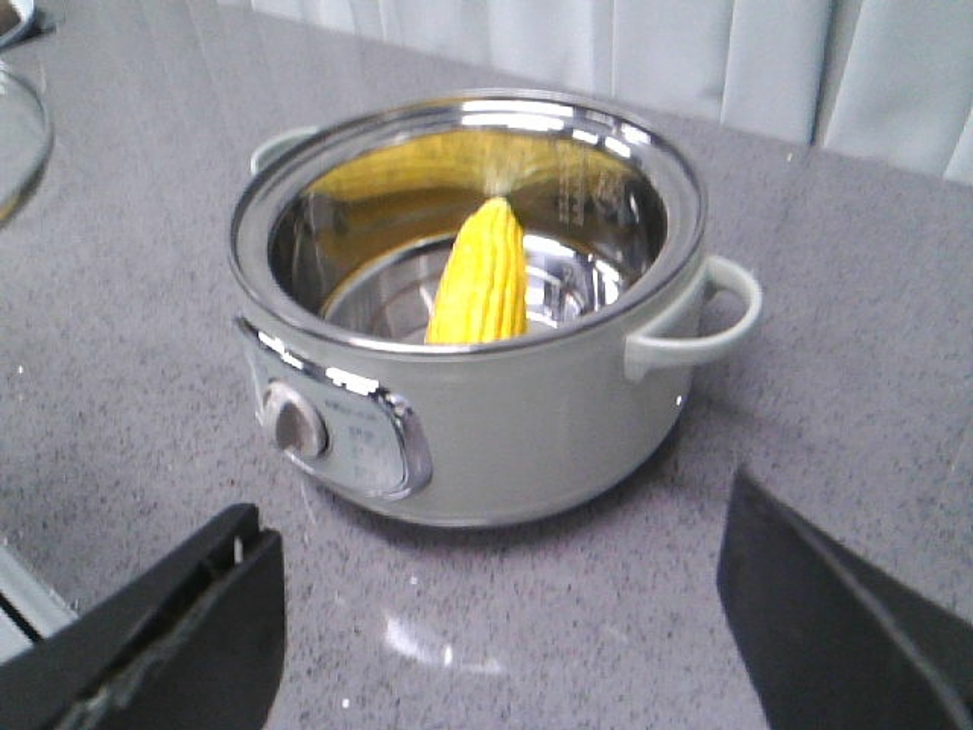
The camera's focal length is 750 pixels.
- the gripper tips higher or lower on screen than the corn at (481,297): lower
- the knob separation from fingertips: 0.238 m
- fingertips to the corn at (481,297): 0.273 m
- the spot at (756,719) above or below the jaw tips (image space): below
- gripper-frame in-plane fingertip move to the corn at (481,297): left by 0.005 m, down by 0.040 m
